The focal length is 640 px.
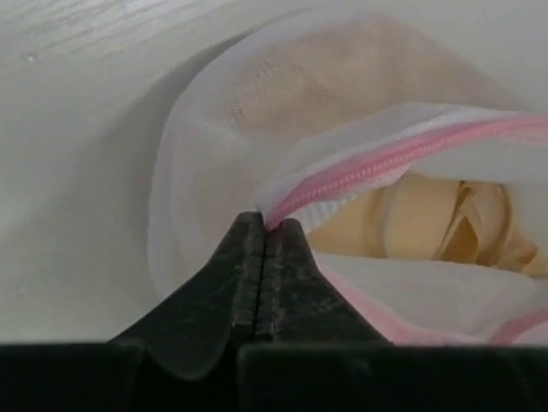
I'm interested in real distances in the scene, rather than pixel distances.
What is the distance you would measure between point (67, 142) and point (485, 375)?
214 millimetres

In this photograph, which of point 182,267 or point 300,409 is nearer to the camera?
point 300,409

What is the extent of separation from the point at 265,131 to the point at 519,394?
22.9cm

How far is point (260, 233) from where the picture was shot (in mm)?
129

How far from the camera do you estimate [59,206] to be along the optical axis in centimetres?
23.0

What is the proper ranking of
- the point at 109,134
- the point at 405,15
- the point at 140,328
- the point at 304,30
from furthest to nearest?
the point at 405,15
the point at 304,30
the point at 109,134
the point at 140,328

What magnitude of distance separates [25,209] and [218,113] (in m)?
0.08

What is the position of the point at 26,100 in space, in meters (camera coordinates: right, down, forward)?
(-0.085, -0.037, 0.219)

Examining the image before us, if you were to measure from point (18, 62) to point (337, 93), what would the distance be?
126 mm

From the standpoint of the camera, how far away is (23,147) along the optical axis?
0.725ft

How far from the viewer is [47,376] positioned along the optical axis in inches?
1.34

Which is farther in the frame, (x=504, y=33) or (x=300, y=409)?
(x=504, y=33)

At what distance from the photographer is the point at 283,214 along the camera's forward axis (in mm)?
139

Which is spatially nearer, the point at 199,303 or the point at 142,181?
the point at 199,303

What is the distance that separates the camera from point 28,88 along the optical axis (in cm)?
21.8

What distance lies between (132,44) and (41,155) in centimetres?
5.2

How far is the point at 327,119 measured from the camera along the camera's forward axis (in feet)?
0.88

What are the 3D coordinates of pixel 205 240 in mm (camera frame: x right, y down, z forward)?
(-26, 13, 249)

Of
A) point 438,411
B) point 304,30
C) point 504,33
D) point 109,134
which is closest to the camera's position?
point 438,411

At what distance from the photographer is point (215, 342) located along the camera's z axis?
3.09 inches

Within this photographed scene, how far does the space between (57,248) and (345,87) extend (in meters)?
0.13

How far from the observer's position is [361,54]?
10.82 inches

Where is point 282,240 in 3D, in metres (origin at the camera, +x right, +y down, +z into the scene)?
(0.002, 0.006, 0.124)
